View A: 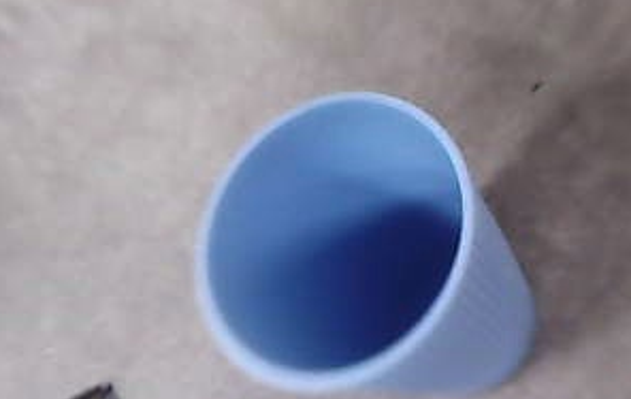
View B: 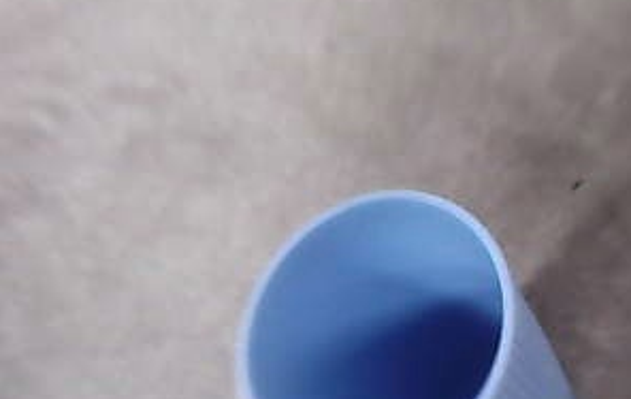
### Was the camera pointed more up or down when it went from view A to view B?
up

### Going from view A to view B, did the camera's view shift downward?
no

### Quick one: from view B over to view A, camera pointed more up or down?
down

